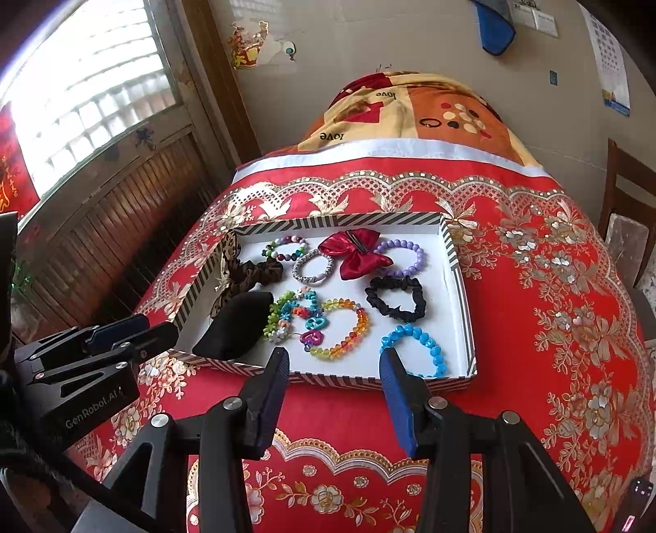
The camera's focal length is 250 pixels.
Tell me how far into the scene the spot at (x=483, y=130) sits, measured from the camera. The spot at (x=483, y=130) sits about 39.8 cm away.
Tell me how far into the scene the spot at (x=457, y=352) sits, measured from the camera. The spot at (x=457, y=352) sits about 21.6 cm away.
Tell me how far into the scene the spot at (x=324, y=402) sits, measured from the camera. The spot at (x=324, y=402) sits about 21.8 cm away.
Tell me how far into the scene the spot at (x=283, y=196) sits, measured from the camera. The spot at (x=283, y=196) sits about 45.4 cm away.
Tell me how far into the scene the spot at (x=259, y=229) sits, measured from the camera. The spot at (x=259, y=229) sits about 38.1 cm away.
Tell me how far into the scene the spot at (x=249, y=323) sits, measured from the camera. The spot at (x=249, y=323) sits about 25.3 cm away.
